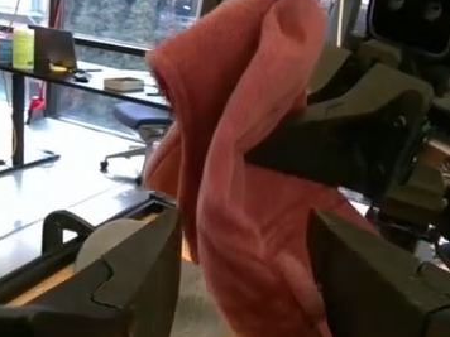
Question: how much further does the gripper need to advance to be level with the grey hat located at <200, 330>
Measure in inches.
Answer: 9.0 inches

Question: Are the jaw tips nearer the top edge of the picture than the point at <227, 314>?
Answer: yes

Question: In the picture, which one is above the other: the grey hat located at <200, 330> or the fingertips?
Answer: the fingertips

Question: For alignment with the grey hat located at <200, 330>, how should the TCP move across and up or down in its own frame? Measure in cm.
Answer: 1.0 centimetres left / 24.6 centimetres down

